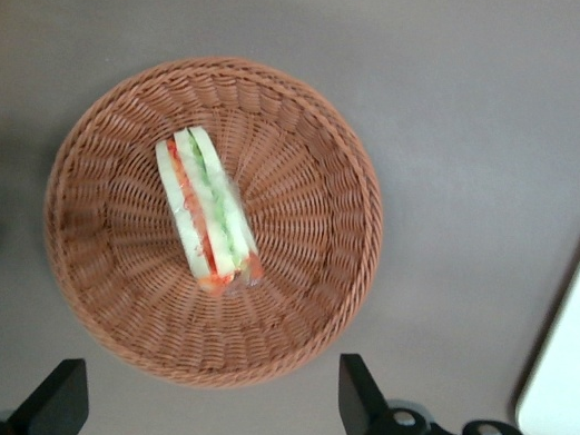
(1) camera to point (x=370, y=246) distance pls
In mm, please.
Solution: 379 millimetres
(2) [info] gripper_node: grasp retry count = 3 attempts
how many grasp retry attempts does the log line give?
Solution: 3 attempts
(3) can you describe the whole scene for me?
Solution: a round brown wicker basket sits on a plain grey surface with a wrapped sandwich inside it, showing white bread with red and green layers. two black gripper fingers poke in at the bottom edge, and part of a white object with a rounded corner is visible at the lower right.
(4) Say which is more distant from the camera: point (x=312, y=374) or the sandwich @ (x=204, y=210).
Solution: point (x=312, y=374)
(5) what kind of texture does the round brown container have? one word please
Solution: woven
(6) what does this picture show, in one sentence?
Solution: it's a view from above of a wrapped sandwich lying in a round wicker basket on a grey surface, with a black gripper at the bottom edge.
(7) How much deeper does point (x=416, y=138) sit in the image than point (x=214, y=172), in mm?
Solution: 75 millimetres
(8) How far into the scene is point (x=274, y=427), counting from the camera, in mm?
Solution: 464 millimetres
